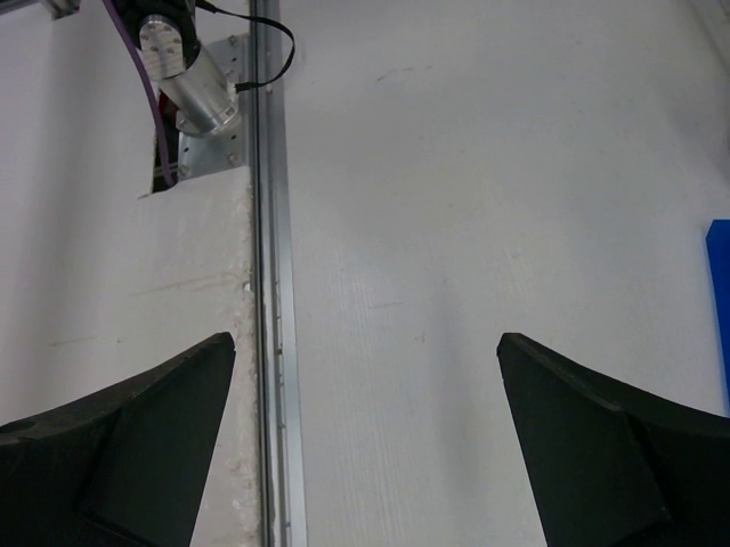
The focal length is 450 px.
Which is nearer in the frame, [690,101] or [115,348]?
[690,101]

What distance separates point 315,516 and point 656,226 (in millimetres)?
371

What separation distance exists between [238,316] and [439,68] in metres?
0.336

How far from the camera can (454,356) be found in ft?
1.238

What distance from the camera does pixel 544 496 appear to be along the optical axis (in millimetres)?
113

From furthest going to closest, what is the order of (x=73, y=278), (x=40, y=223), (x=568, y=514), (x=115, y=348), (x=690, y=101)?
(x=40, y=223) → (x=73, y=278) → (x=115, y=348) → (x=690, y=101) → (x=568, y=514)

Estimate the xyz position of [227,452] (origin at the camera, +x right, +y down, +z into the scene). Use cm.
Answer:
(-12.4, 15.4, 38.8)

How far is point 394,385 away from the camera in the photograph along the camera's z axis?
38.0 centimetres

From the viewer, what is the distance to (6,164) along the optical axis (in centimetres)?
58.9

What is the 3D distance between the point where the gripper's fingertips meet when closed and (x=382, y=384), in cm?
24.4

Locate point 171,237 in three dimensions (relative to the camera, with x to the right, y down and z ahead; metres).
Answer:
(-0.215, -0.042, 0.484)

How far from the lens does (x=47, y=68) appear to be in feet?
2.095

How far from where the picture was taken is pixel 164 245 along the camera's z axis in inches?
18.99

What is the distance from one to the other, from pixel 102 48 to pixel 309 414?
23.47 inches

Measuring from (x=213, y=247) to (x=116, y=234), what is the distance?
131mm

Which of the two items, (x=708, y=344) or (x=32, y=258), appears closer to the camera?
(x=708, y=344)

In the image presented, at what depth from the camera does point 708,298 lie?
1.138ft

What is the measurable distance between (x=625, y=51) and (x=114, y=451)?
53.1 centimetres

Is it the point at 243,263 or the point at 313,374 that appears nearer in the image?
the point at 313,374

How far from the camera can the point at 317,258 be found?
17.28 inches

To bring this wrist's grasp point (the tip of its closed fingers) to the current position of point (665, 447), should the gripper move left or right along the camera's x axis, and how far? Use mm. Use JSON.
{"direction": "right", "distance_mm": 46}

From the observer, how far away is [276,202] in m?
0.472

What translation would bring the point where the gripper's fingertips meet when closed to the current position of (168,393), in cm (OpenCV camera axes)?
(-4.4, 0.3, -4.7)

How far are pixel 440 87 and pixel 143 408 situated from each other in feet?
1.521

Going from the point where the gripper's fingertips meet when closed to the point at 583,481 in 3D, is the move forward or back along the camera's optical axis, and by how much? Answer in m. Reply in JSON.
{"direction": "back", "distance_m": 0.056}

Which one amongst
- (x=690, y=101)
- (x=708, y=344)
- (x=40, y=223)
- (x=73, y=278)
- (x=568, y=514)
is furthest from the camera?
(x=40, y=223)

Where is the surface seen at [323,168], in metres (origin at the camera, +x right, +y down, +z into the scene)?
(-0.050, -0.115, 0.474)
